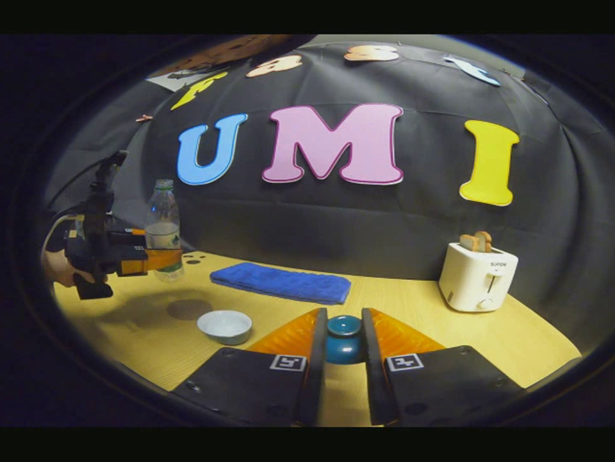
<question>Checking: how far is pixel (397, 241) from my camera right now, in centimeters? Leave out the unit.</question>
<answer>48</answer>
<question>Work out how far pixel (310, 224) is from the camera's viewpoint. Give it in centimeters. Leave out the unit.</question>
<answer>54</answer>
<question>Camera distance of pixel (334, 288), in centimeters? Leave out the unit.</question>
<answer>43</answer>
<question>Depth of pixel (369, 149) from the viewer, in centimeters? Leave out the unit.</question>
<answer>43</answer>
